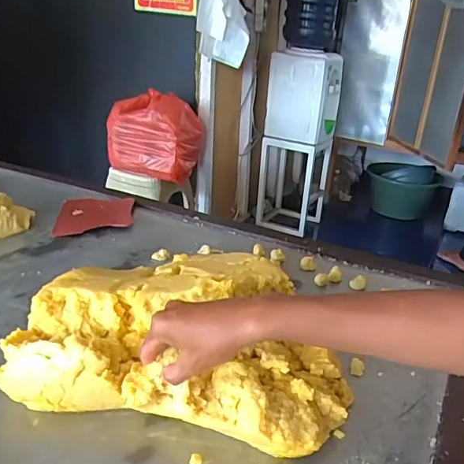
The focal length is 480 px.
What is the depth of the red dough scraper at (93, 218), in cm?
90.7
